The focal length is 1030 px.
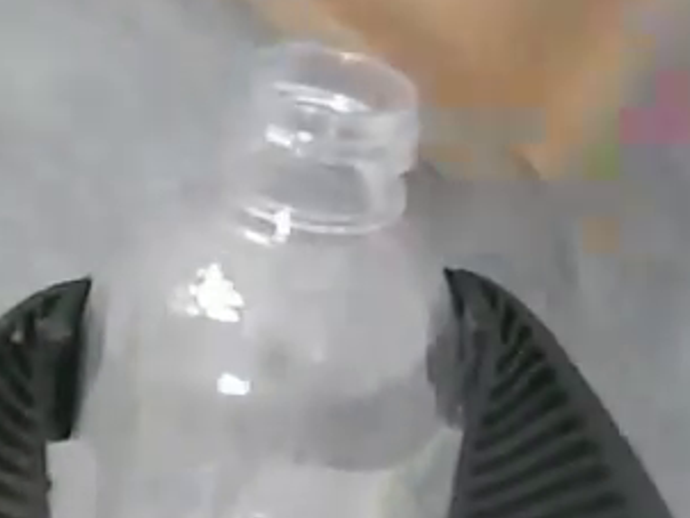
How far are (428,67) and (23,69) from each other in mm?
107

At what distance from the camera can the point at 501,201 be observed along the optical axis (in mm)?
263

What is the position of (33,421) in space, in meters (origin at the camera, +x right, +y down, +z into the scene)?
(-0.032, 0.017, 0.108)

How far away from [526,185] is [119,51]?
0.352 ft

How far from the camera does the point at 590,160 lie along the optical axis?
0.266 metres

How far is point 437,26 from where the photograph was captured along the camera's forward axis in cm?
27.7

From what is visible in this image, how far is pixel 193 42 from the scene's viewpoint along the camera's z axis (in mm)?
243

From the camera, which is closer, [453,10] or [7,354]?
[7,354]

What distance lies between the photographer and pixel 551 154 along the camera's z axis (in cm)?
26.4

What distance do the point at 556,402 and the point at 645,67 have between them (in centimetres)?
17.6

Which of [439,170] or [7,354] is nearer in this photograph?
[7,354]

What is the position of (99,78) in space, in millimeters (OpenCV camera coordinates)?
(-58, -43, 239)

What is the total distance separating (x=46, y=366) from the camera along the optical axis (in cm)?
11.6

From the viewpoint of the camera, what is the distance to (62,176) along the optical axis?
241 millimetres

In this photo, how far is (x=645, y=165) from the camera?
269mm

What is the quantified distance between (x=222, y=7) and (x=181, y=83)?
0.021m

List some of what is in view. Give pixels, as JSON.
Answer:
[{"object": "clear open-necked bottle", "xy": [293, 352]}]
